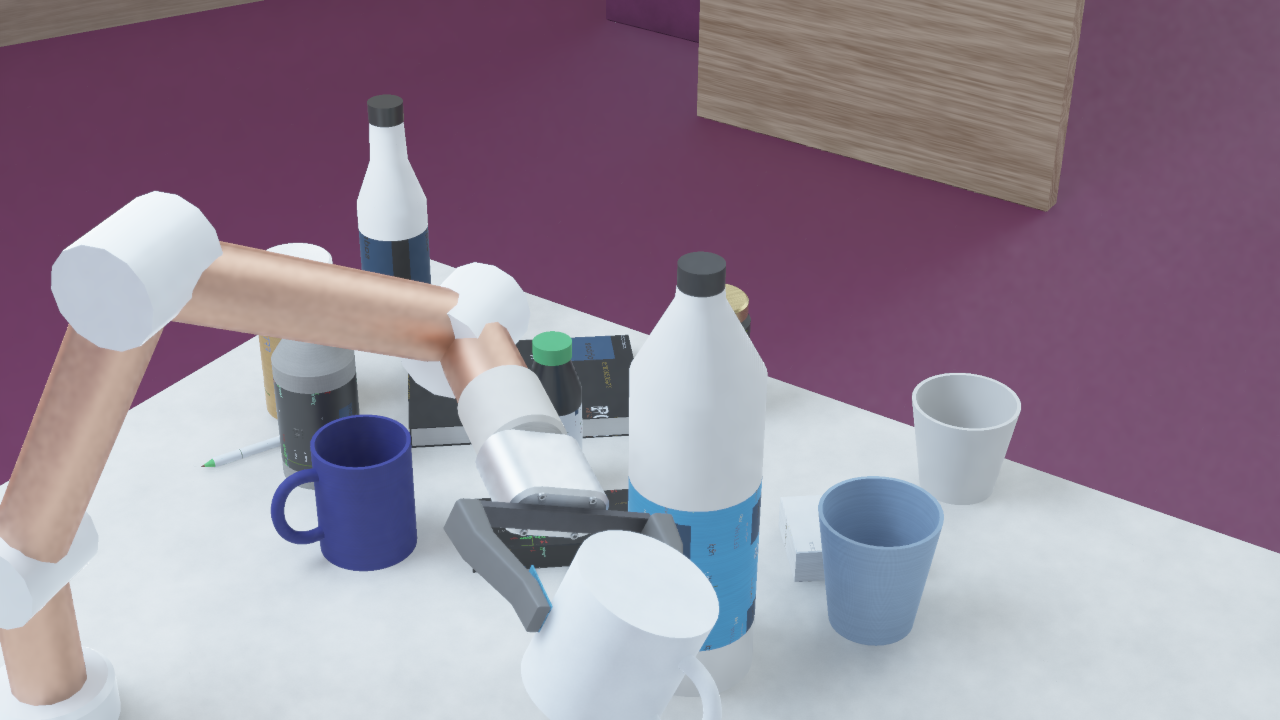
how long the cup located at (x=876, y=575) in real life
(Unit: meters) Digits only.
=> 0.12
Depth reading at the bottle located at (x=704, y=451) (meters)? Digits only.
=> 1.14
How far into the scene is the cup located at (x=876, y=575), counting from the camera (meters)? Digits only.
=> 1.25
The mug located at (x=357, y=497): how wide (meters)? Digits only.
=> 0.10
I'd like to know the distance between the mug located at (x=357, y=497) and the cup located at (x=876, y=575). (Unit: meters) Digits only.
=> 0.38
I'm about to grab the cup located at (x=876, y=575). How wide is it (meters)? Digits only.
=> 0.07
